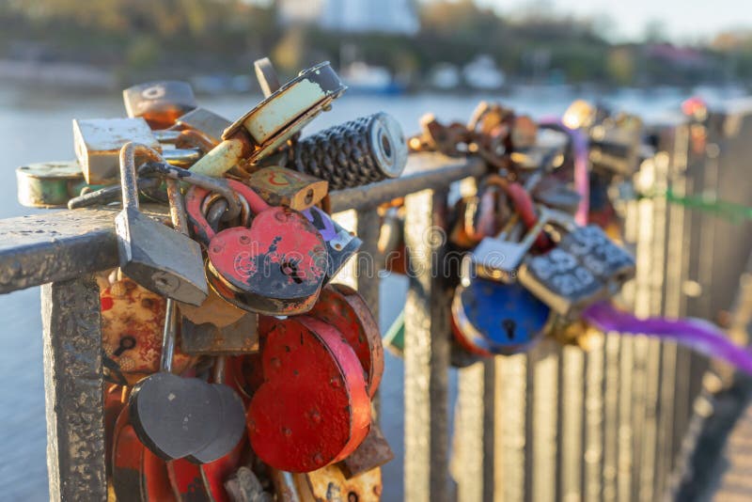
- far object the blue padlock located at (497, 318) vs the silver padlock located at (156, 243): blue padlock
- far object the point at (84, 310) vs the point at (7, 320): point at (7, 320)
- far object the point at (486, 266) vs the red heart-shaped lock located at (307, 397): point at (486, 266)
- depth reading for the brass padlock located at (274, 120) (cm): 57.0
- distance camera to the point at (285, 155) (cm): 64.7
